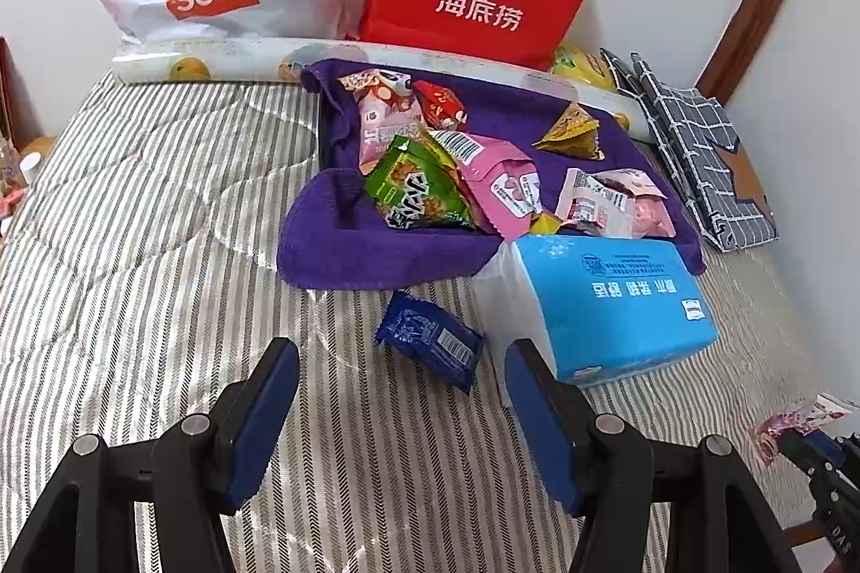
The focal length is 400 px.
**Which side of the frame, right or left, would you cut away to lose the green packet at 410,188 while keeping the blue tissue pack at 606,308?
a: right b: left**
b: left

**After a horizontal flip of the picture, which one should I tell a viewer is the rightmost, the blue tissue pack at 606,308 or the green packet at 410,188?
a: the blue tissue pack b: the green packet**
b: the green packet

